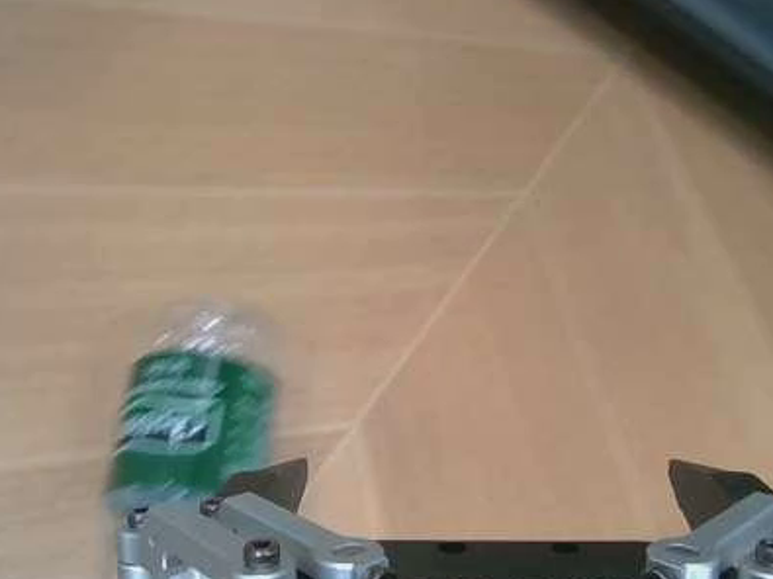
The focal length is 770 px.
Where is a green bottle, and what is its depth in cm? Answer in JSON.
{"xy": [198, 405], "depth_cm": 28.6}
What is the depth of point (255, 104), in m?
0.451
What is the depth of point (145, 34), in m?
0.448
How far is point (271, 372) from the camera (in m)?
0.370
